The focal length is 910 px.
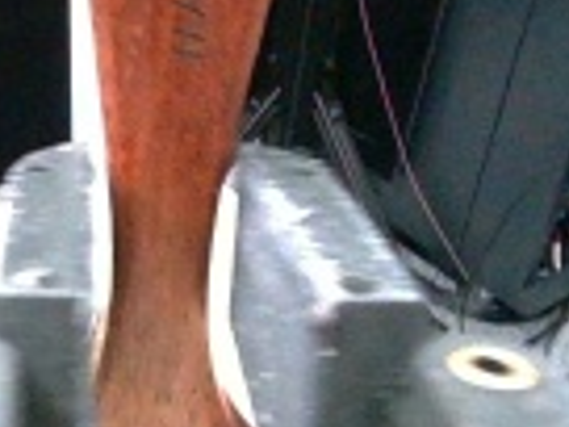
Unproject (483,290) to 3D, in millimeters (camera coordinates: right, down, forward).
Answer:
(316, 125, 1635)

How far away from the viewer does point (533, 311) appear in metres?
1.620

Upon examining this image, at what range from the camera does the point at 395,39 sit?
5.078ft

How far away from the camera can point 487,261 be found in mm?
1602

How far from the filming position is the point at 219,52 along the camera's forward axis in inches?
3.36

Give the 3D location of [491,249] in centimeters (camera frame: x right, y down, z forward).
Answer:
(32.1, 5.4, 158.8)

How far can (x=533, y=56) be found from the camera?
4.617 ft

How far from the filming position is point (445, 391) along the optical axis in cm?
7.0

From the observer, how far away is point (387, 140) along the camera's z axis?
1636mm

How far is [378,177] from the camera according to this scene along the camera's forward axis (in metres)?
1.685

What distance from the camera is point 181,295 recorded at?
9.4 centimetres

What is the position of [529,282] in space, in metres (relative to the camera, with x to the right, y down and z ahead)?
(0.375, 0.106, 1.585)
